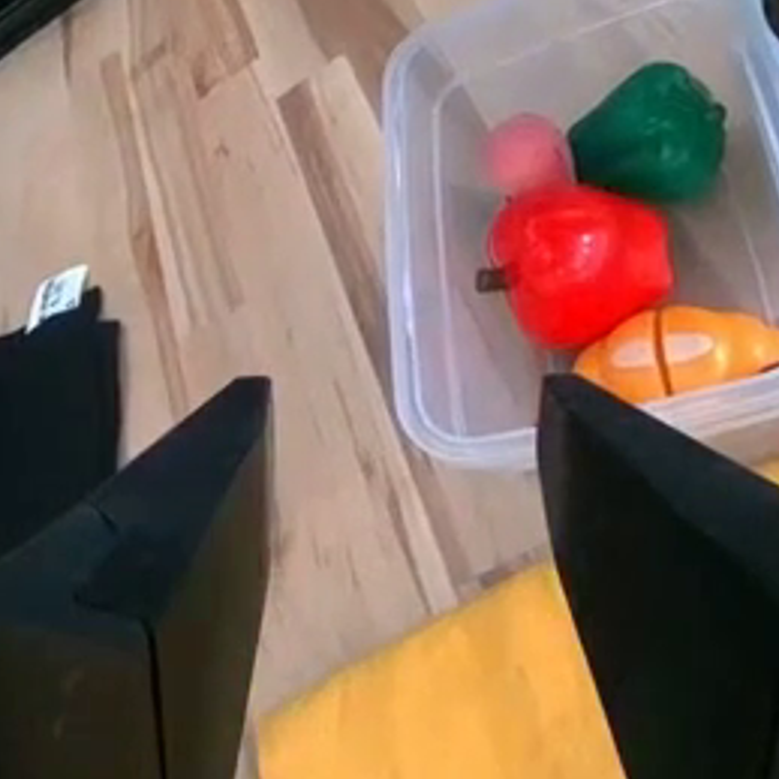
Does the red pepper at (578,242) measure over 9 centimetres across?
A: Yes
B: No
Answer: B
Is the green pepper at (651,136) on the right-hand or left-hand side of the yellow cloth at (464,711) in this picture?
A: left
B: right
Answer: B
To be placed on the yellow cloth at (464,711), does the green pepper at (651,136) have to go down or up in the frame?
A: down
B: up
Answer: A
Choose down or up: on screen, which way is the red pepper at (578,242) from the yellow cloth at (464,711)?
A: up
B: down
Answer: A
